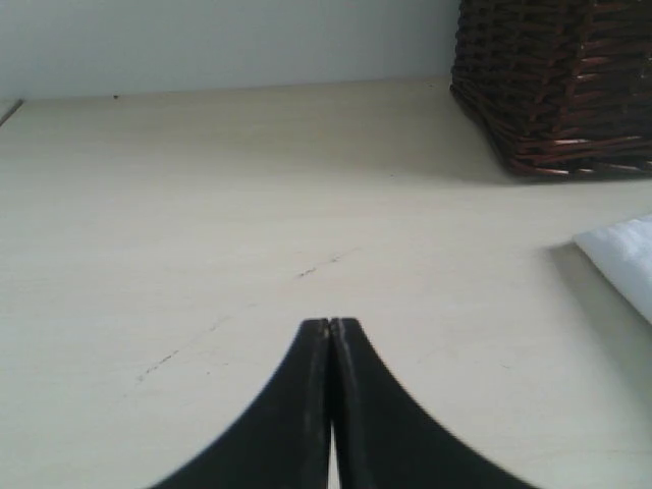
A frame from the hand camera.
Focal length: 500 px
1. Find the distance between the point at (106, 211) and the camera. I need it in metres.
0.455 metres
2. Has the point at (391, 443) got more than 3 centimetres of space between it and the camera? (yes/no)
yes
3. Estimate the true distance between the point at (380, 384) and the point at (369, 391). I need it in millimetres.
3 millimetres
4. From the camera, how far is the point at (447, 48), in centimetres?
66.0 centimetres
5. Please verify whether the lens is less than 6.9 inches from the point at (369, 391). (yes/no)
yes
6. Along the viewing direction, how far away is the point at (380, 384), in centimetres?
8.5 centimetres
